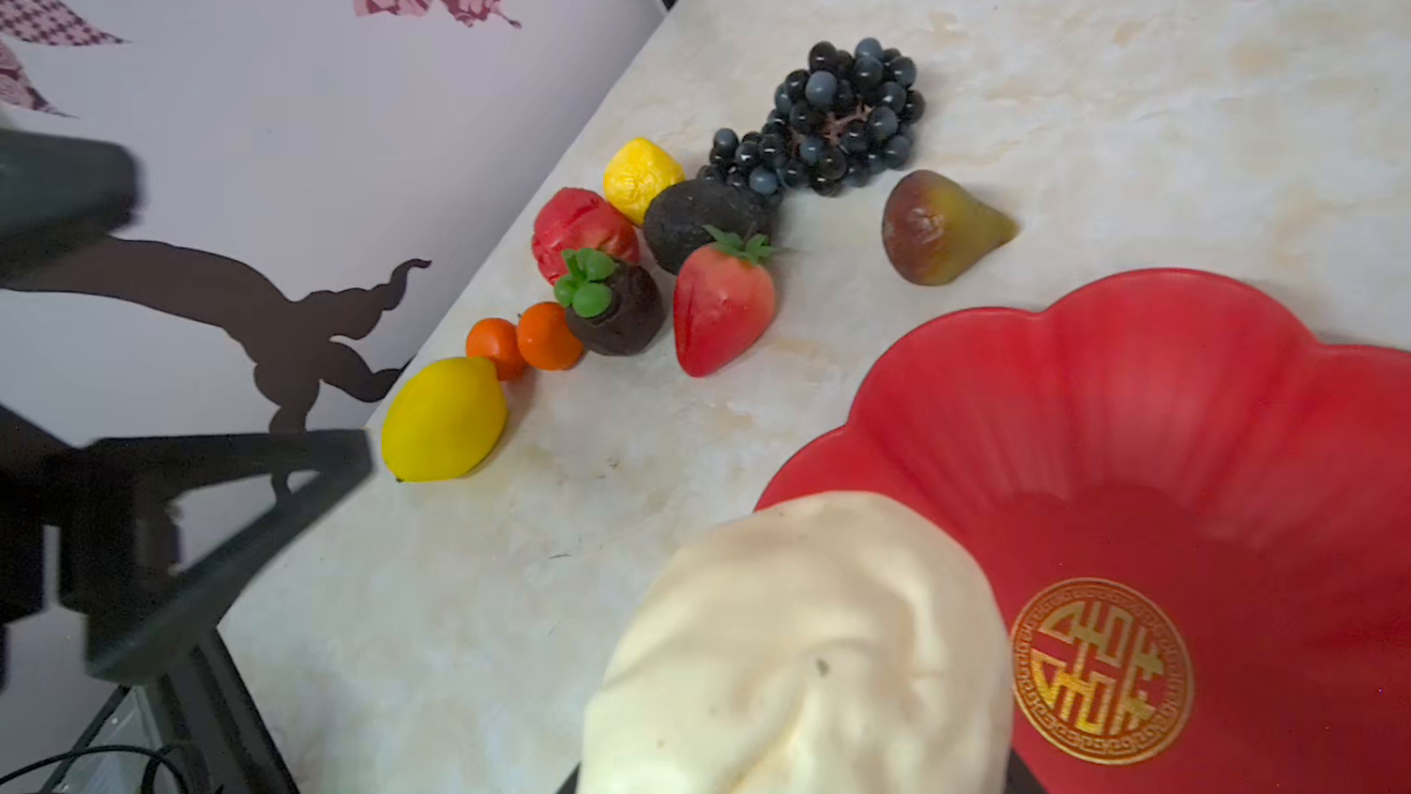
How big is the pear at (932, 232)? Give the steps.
Actual size ~ 5.3 cm
Edges: (886, 202), (976, 260)
Apparent size = sqrt((976 - 886)**2 + (260 - 202)**2) = 107 px
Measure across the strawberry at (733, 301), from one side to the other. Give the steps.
Actual size ~ 5.8 cm
Edges: (674, 301), (775, 301)
Apparent size = 775 - 674 = 101 px
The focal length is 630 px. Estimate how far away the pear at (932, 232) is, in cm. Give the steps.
Distance from the camera = focal length * actual size / apparent size = 630 * 5.3 / 107 = 31.2 cm
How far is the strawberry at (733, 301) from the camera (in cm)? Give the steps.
Distance from the camera = focal length * actual size / apparent size = 630 * 5.8 / 101 = 36.2 cm
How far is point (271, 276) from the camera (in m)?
0.52
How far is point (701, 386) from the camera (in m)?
0.39
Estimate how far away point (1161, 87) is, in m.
0.34
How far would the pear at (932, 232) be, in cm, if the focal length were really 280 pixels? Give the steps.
Distance from the camera = focal length * actual size / apparent size = 280 * 5.3 / 107 = 13.9 cm
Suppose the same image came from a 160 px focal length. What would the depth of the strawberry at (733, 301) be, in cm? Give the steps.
Distance from the camera = focal length * actual size / apparent size = 160 * 5.8 / 101 = 9.2 cm
